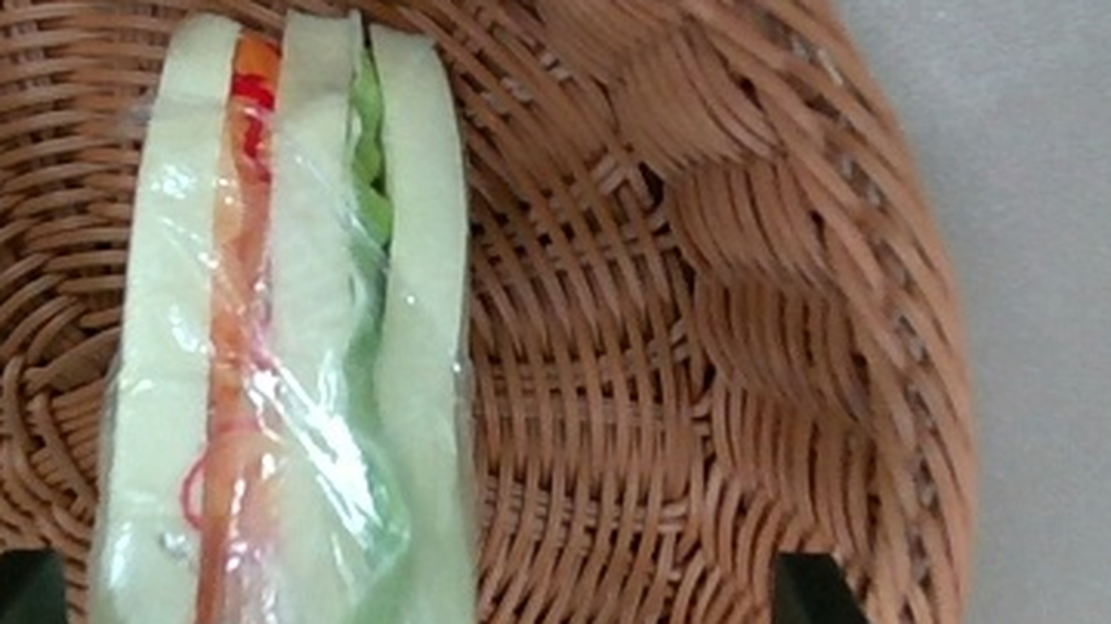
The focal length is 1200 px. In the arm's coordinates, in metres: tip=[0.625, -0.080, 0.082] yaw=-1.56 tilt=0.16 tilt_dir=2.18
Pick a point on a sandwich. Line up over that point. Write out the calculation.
Sandwich: pixel (279, 477)
Where the gripper would land: (428, 569)
Gap right in the image ≈ -0.019 m
Gap up in the image ≈ 0.014 m
Image right, in the arm's axes = (cos(yaw), sin(yaw)) = (cos(-1.56), sin(-1.56)) = (0.011, -1.000)
Image up, in the arm's axes = (-sin(yaw), cos(yaw)) = (1.000, 0.011)
Move = gap right × image right + gap up × image up = -0.019 × (0.011, -1.000) + 0.014 × (1.000, 0.011) = (0.014, 0.019) m
New position = tip + move = (0.625, -0.080) + (0.014, 0.019) = (0.639, -0.061) m
Distance to move = √(0.014² + 0.019²) = 0.024 m
Lined up to begin with (within 0.02 m)? 0.024 ≥ 0.02, so no
